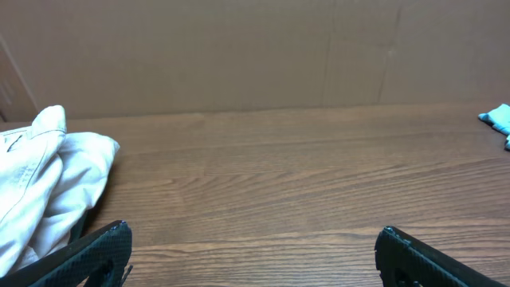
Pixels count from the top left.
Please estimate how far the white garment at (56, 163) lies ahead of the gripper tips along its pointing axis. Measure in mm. About 180 millimeters, forward only.
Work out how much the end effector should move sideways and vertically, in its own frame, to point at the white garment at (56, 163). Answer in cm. You'd move 22.7 centimeters to the left and 7.6 centimeters down.
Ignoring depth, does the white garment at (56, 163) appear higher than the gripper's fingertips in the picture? Yes.
